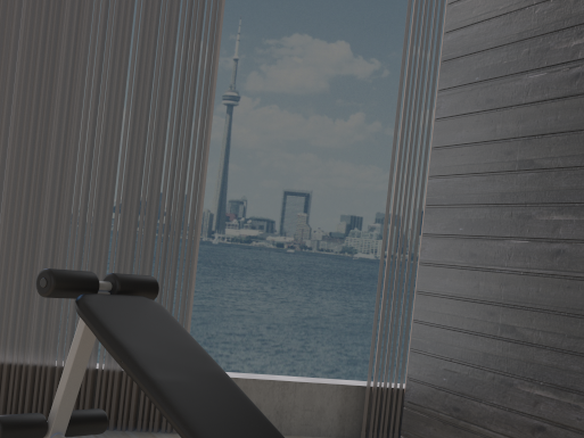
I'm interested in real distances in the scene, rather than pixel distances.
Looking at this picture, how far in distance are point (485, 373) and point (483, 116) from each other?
40.5 inches

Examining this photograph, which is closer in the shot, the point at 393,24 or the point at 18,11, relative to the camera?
the point at 18,11

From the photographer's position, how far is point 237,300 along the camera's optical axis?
34.1 metres

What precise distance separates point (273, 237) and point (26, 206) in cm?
2978

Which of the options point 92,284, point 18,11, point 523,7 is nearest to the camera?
point 92,284

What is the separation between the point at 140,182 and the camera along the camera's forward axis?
14.7 feet

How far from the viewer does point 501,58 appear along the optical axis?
4078mm

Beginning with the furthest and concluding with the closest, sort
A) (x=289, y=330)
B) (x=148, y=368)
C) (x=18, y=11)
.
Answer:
(x=289, y=330) > (x=18, y=11) > (x=148, y=368)

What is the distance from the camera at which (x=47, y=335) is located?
4296mm

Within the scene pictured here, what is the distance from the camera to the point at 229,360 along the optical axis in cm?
3404

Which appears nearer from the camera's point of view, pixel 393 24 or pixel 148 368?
pixel 148 368

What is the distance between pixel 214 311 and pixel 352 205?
5.86 meters

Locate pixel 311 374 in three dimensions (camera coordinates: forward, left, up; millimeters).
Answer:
(33657, -634, -5201)

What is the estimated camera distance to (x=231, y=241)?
34.2 m

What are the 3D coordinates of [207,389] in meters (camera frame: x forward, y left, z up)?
(2.71, 0.23, -0.46)

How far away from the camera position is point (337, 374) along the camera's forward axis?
33.6m

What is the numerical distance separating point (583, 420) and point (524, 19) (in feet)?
5.04

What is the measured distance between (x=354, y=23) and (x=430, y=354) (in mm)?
30664

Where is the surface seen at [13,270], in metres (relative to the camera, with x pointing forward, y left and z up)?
(4.27, 1.20, -0.22)

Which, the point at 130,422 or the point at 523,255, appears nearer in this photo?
the point at 523,255

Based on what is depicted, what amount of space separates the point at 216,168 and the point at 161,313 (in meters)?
31.6

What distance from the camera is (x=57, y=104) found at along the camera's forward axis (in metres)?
4.31

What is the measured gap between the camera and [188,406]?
257 centimetres
